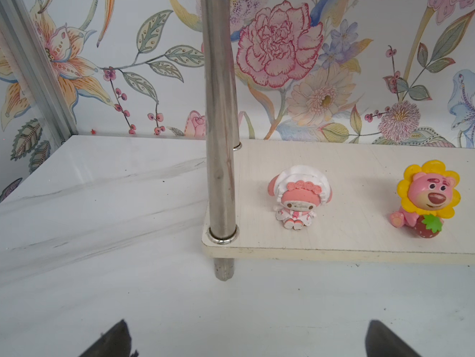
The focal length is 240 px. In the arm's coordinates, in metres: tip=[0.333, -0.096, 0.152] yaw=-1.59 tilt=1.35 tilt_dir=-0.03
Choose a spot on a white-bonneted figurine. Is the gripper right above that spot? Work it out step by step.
White-bonneted figurine: pixel (295, 198)
Spot straight below the gripper: below the picture
Gap right in the picture ≈ 0.043 m
Gap up in the picture ≈ 0.124 m
Picture right, in the arm's axes = (cos(yaw), sin(yaw)) = (cos(-1.59), sin(-1.59)) = (-0.019, -1.000)
Picture up, in the arm's axes = (-sin(yaw), cos(yaw)) = (1.000, -0.019)
Move = gap right × picture right + gap up × picture up = 0.043 × (-0.019, -1.000) + 0.124 × (1.000, -0.019) = (0.123, -0.045) m
Target = tip + move = (0.333, -0.096) + (0.123, -0.045) = (0.456, -0.141) m
Distance to move = √(0.123² + (-0.045)²) = 0.131 m
Lined up (within 0.02 m)? 0.131 ≥ 0.02, so no
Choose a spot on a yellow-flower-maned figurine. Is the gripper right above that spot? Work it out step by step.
Yellow-flower-maned figurine: pixel (427, 198)
Spot straight below the gripper: below the picture
Gap right in the picture ≈ 0.168 m
Gap up in the picture ≈ 0.130 m
Picture right, in the arm's axes = (cos(yaw), sin(yaw)) = (cos(-1.59), sin(-1.59)) = (-0.019, -1.000)
Picture up, in the arm's axes = (-sin(yaw), cos(yaw)) = (1.000, -0.019)
Move = gap right × picture right + gap up × picture up = 0.168 × (-0.019, -1.000) + 0.130 × (1.000, -0.019) = (0.127, -0.170) m
Target = tip + move = (0.333, -0.096) + (0.127, -0.170) = (0.460, -0.266) m
Distance to move = √(0.127² + (-0.170)²) = 0.212 m
Lined up (within 0.02 m)? 0.212 ≥ 0.02, so no
